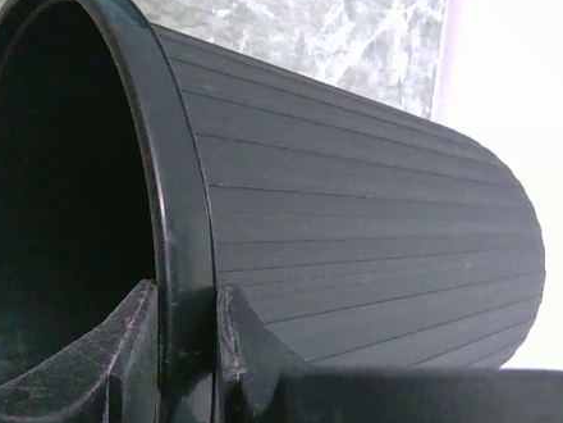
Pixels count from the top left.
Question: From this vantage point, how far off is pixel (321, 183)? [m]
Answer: Around 0.189 metres.

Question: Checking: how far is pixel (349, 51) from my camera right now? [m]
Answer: Around 0.544 metres.

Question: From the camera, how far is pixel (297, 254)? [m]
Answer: Around 0.174 metres.

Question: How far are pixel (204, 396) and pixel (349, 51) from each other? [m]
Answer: Around 0.462 metres.

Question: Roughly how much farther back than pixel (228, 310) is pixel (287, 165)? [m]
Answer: Around 0.059 metres.

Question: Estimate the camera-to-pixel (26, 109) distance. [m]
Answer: Around 0.261 metres.

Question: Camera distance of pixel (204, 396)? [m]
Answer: Around 0.135 metres.

